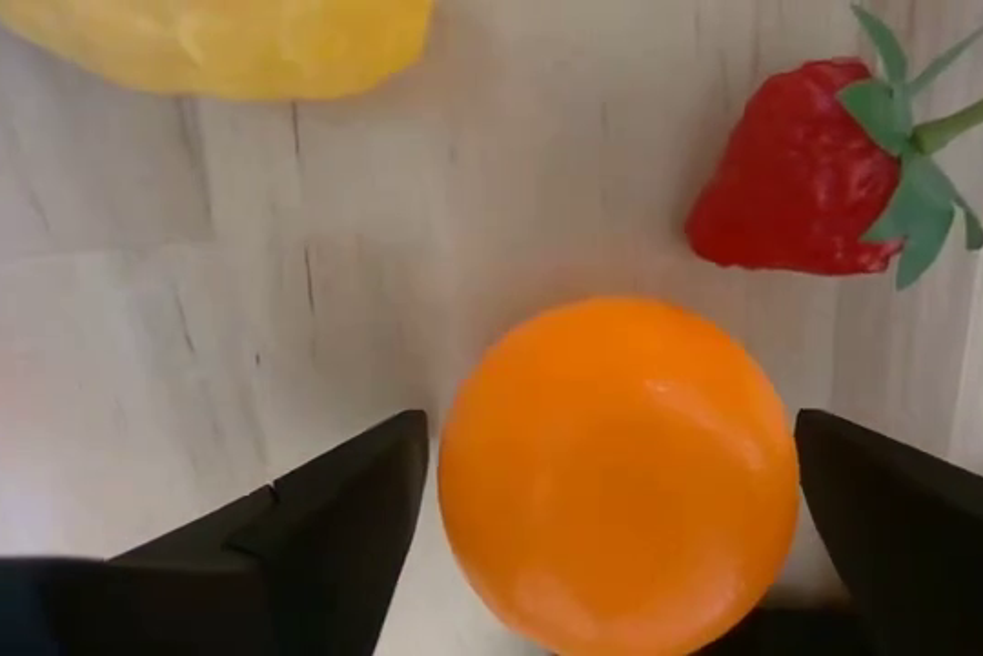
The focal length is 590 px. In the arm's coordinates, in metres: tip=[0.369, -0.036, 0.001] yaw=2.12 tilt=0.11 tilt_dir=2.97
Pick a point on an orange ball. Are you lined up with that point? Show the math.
Orange ball: at (614, 478)
Going straight down, the gripper lands at: (622, 431)
Offset right in the image ≈ -0.005 m
Offset up in the image ≈ 0.005 m, after correcting for the viewing angle (in raw pixels, the point is below the landing spot)
Image right, in the arm's axes = (cos(yaw), sin(yaw)) = (cos(2.12), sin(2.12)) = (-0.522, 0.853)
Image up, in the arm's axes = (-sin(yaw), cos(yaw)) = (-0.853, -0.522)
Move = offset right · image right + offset up · image up = -0.005 · (-0.522, 0.853) + 0.005 · (-0.853, -0.522) = (-0.002, -0.007) m
Target = tip + move = (0.369, -0.036) + (-0.002, -0.007) = (0.367, -0.043) m
Distance to move = √((-0.002)² + (-0.007)²) = 0.007 m
Lined up (within 0.02 m)? 0.007 < 0.02, so yes
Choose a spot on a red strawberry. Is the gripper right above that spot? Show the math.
Red strawberry: at (816, 174)
Going straight down, the gripper lands at: (622, 431)
Offset right in the image ≈ 0.024 m
Offset up in the image ≈ 0.046 m
Image right, in the arm's axes = (cos(yaw), sin(yaw)) = (cos(2.12), sin(2.12)) = (-0.522, 0.853)
Image up, in the arm's axes = (-sin(yaw), cos(yaw)) = (-0.853, -0.522)
Move = offset right · image right + offset up · image up = 0.024 · (-0.522, 0.853) + 0.046 · (-0.853, -0.522) = (-0.052, -0.004) m
Target = tip + move = (0.369, -0.036) + (-0.052, -0.004) = (0.317, -0.040) m
Distance to move = √((-0.052)² + (-0.004)²) = 0.052 m
Lined up (within 0.02 m)? 0.052 ≥ 0.02, so no
